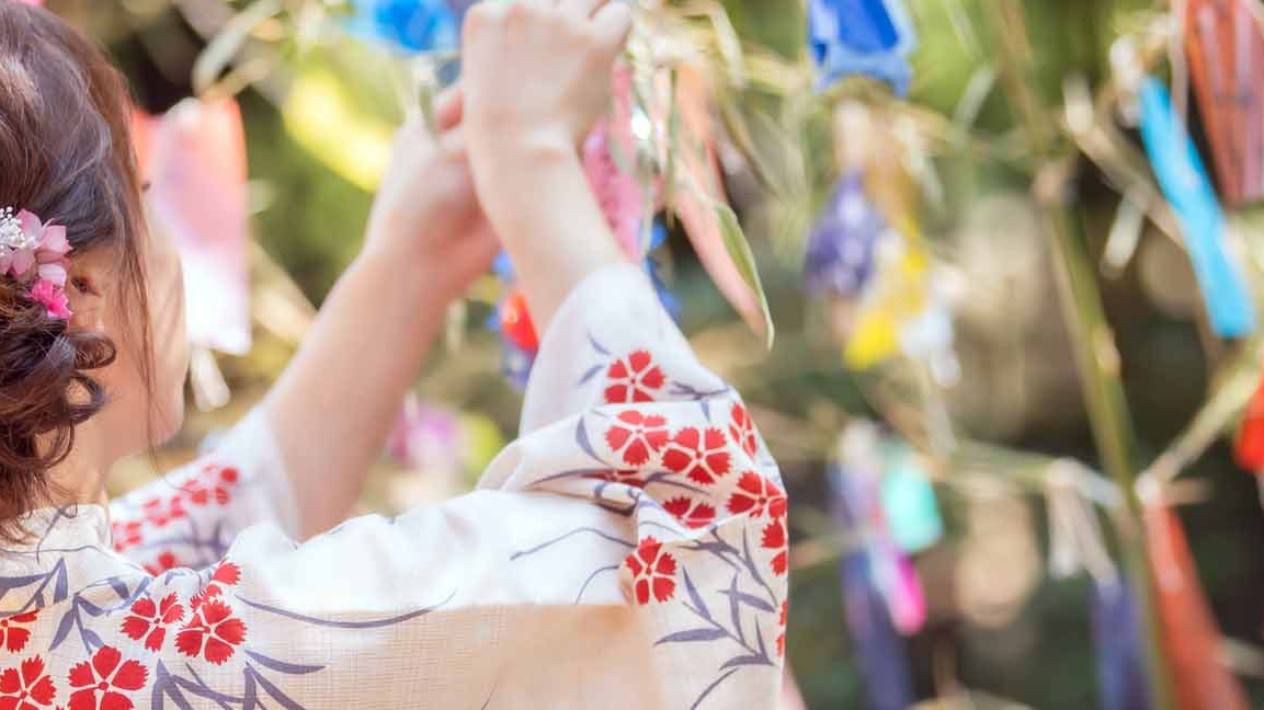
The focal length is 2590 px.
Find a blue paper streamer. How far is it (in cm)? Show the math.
Location: (1194, 210)
Edge pixels: (1143, 79), (1240, 335)
Apparent size = sqrt((1240 - 1143)^2 + (335 - 79)^2) = 274 px
Real size: about 16.8 cm
Distance = focal length * real size / apparent size = 2590 * 16.8 / 274 = 158.8 cm
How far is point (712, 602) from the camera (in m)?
1.196
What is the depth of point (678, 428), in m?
1.206
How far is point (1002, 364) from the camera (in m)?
1.914
